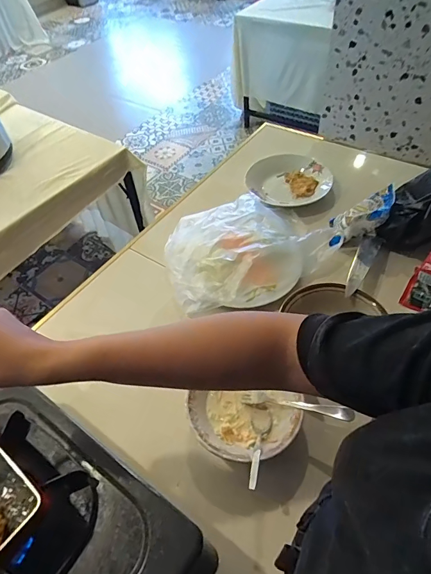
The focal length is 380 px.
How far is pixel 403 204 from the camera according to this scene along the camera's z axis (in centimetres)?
72.5

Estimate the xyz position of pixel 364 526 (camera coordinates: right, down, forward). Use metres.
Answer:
(0.100, 0.160, 0.254)

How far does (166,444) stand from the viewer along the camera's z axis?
57.7 centimetres

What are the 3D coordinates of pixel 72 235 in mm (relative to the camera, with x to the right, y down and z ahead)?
(-856, -310, 2282)

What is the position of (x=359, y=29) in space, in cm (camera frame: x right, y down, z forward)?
(60.1, -107.5, 158.8)

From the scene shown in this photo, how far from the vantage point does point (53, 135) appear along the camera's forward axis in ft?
5.269

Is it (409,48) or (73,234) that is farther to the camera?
(73,234)

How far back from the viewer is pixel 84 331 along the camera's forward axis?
0.736 m

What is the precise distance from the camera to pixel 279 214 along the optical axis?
0.824 meters

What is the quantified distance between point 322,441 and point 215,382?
0.284 meters

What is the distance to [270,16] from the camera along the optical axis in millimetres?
2241

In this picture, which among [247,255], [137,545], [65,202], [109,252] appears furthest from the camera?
[109,252]

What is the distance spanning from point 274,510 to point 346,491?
0.912 ft

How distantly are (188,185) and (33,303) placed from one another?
121.5 centimetres

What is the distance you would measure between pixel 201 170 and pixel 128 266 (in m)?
1.965

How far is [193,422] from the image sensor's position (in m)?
0.540

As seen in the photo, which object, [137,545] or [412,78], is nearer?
[137,545]

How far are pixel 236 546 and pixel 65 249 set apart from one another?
2.096 metres

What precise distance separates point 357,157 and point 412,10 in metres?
0.742

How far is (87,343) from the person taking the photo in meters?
0.339

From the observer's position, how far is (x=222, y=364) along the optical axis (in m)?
0.368

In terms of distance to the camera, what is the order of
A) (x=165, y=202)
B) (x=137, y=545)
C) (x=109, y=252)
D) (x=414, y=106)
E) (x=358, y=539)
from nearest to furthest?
(x=358, y=539), (x=137, y=545), (x=414, y=106), (x=109, y=252), (x=165, y=202)

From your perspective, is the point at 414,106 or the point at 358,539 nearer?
the point at 358,539
